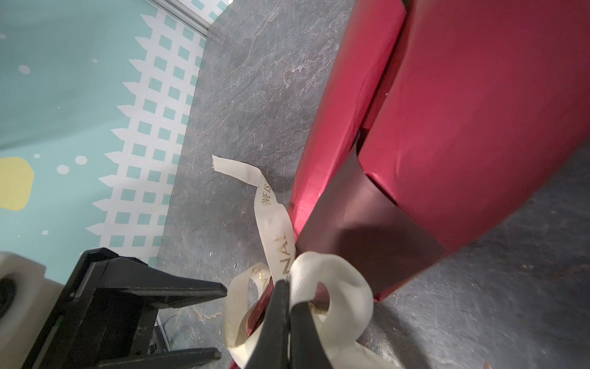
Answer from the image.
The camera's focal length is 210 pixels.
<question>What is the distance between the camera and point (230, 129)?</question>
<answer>372 millimeters.</answer>
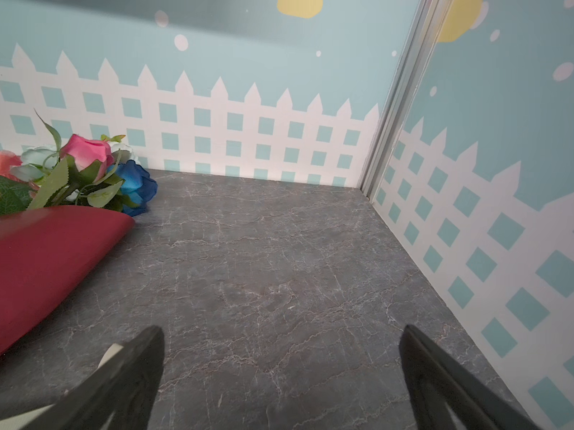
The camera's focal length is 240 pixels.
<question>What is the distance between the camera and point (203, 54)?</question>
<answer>393 millimeters.</answer>
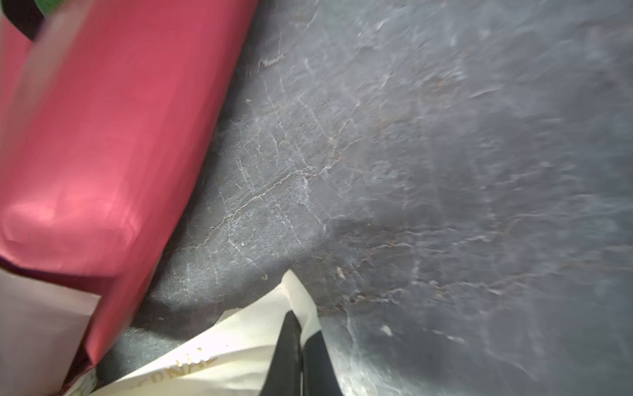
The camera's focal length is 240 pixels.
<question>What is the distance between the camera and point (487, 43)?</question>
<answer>109 millimeters.</answer>
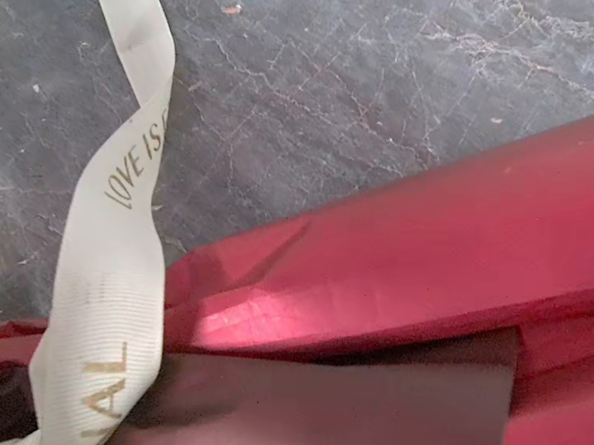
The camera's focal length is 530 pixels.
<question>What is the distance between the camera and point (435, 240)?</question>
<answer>128 millimeters.</answer>
